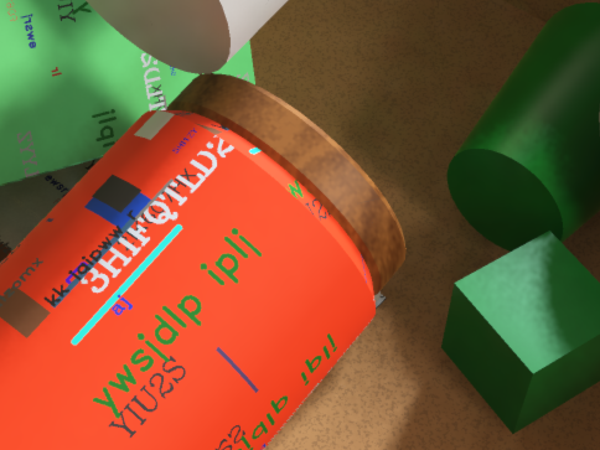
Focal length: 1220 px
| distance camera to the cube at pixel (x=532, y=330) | 16 in. |
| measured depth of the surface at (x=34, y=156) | 16 in. |
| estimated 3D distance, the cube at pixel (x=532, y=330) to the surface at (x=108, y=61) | 6 in. |
